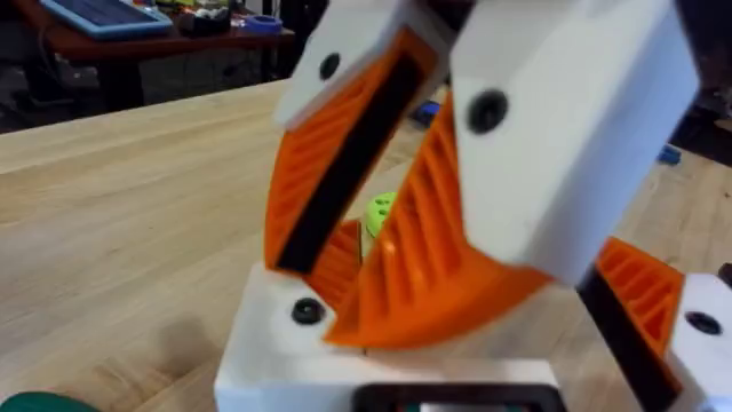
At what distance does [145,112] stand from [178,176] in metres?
0.17

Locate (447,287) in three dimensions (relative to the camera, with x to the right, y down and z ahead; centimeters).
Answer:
(1.4, 1.3, 7.1)

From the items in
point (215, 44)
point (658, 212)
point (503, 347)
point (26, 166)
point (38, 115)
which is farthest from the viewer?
point (38, 115)

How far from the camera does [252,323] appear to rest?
94mm

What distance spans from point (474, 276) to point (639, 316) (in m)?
0.07

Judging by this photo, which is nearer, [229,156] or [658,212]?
[229,156]

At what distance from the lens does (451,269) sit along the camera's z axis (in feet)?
0.23

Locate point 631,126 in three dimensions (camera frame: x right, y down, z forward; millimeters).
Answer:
(38, -12, 58)

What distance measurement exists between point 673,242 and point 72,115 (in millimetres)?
2467

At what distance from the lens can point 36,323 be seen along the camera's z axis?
0.29m

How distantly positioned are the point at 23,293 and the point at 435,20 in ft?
1.18

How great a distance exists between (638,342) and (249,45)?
132.9cm

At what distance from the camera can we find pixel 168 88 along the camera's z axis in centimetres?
252.7

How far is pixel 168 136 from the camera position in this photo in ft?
1.72

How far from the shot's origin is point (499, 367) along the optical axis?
0.283 ft

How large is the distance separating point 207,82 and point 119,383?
270.7 centimetres

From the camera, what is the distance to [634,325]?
0.351 feet

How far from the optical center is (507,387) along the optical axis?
8.1 centimetres

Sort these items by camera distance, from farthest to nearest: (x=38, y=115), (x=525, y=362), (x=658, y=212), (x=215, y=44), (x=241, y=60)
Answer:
(x=241, y=60)
(x=38, y=115)
(x=215, y=44)
(x=658, y=212)
(x=525, y=362)

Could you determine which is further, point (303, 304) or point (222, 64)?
point (222, 64)

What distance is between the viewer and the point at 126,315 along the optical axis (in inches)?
12.22

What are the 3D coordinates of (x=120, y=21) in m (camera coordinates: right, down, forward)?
(-0.563, -0.439, 0.968)

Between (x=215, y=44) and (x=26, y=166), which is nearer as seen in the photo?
(x=26, y=166)
